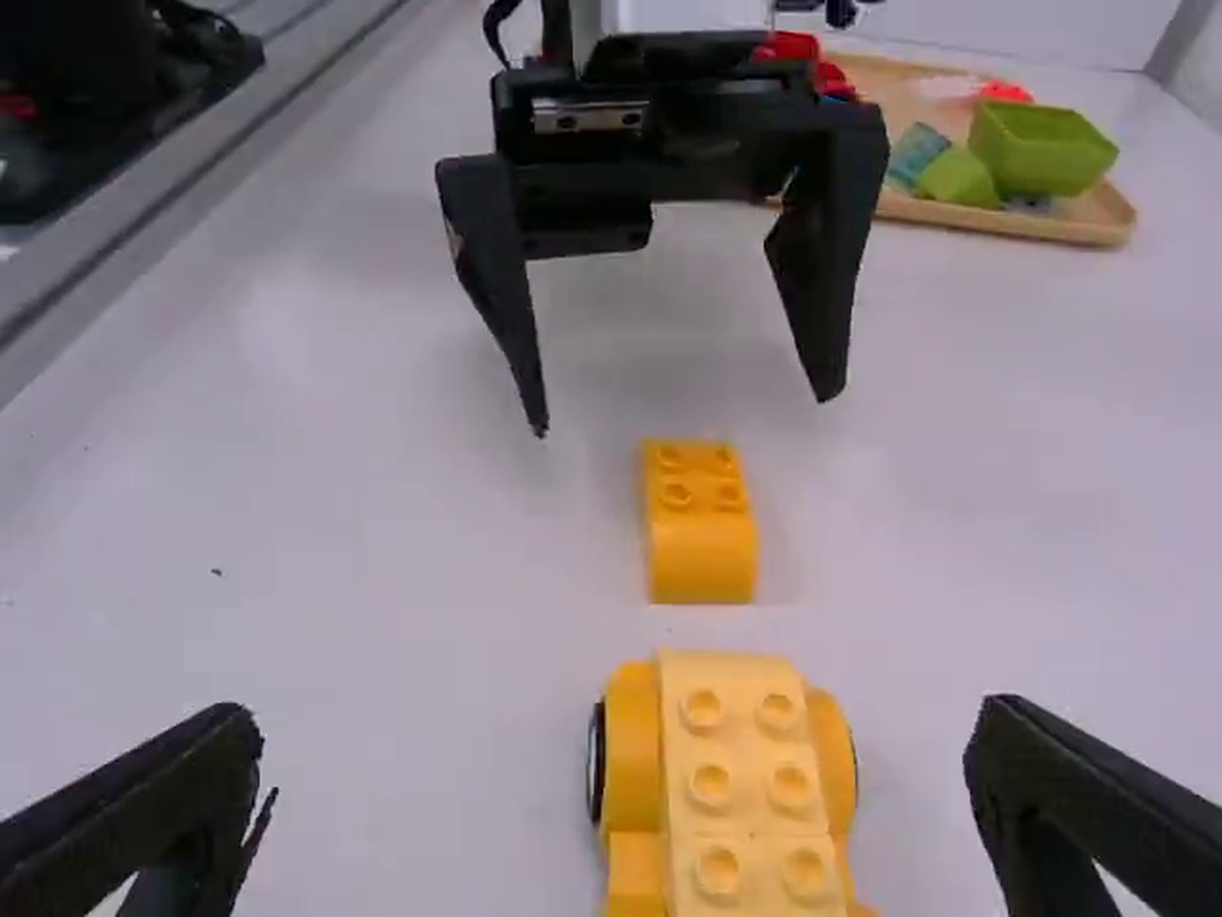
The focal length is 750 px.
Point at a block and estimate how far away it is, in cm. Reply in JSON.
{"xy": [701, 543], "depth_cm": 22.1}
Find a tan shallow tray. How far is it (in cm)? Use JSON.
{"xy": [1096, 218], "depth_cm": 44.9}
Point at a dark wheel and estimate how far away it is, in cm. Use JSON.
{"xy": [596, 744], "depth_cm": 17.2}
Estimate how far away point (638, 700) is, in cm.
16.7
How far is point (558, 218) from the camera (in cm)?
25.8
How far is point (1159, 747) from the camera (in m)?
0.208
